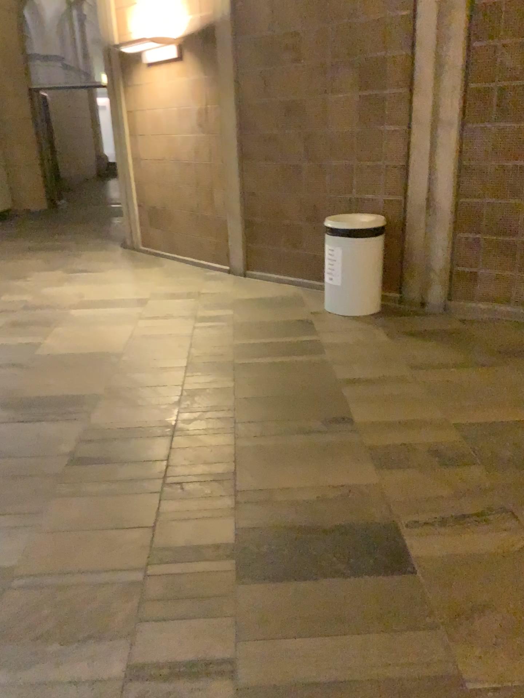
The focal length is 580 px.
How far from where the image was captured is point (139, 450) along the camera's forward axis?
270 cm

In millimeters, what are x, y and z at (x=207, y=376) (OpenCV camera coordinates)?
(-320, 209, 3465)

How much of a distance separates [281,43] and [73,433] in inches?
144

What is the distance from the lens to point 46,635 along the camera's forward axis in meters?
1.72

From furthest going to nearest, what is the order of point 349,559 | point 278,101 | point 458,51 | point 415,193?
point 278,101 → point 415,193 → point 458,51 → point 349,559

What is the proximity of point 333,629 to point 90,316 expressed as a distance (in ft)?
11.4

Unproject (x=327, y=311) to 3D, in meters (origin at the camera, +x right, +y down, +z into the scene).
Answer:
(0.52, -0.24, 4.54)

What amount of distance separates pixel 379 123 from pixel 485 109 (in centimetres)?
79

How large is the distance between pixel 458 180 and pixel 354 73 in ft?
3.78

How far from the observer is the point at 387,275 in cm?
476

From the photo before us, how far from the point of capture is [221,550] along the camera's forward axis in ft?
6.70

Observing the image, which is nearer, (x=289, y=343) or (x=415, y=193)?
(x=289, y=343)

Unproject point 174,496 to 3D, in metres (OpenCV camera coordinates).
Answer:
(-0.35, 0.63, 2.35)

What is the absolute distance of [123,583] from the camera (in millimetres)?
1903

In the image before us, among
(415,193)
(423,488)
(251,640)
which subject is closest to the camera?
(251,640)

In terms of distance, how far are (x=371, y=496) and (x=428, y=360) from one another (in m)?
1.50

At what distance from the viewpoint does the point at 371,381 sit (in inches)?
131

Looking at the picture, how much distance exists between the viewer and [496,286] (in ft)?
13.9

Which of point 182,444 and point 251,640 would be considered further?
point 182,444

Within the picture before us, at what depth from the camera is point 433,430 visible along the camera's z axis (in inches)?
109

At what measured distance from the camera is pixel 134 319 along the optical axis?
14.9 ft

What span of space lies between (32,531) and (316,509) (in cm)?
107
